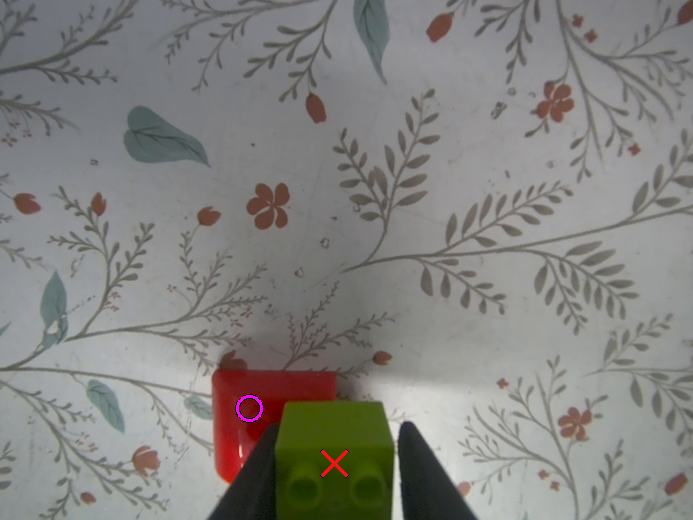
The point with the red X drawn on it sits 2 centimeters from the gripper's fingertips.
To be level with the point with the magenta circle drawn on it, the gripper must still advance 1 centimeter.
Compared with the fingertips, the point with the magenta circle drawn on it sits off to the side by 3 centimeters left.
